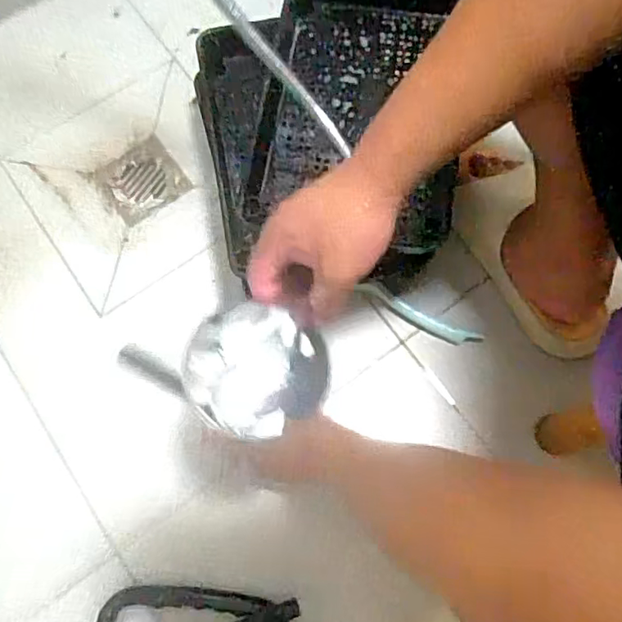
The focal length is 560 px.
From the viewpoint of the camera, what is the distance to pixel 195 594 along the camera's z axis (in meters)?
0.592

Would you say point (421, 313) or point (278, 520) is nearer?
point (278, 520)

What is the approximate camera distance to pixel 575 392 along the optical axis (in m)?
0.642

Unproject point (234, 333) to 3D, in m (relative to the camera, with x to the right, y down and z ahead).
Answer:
(-0.065, 0.019, 0.477)

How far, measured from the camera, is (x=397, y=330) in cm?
68.5

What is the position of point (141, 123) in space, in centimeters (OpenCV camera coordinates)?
(-23.4, -26.1, 77.4)

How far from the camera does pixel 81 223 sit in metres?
0.728

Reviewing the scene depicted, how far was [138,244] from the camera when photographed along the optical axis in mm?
722

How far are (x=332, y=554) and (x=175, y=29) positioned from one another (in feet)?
2.450

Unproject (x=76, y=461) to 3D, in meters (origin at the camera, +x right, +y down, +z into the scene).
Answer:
(-0.267, 0.172, 0.636)

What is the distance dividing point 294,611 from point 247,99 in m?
0.567

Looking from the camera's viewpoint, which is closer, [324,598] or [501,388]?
[324,598]

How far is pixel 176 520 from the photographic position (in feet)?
2.022

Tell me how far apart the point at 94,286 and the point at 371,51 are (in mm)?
442

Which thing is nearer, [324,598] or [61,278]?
[324,598]

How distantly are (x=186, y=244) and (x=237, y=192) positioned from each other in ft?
0.366

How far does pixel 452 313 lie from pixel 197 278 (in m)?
0.320

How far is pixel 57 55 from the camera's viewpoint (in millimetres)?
814

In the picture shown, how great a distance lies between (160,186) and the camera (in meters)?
0.749

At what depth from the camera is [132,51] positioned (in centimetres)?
81.5

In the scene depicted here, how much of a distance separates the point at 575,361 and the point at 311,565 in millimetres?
377
